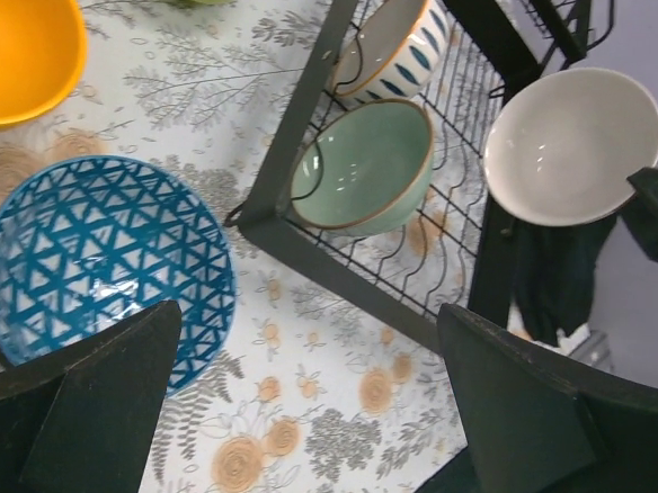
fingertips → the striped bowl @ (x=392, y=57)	0.254 metres
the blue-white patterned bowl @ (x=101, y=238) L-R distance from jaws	left 0.114 metres
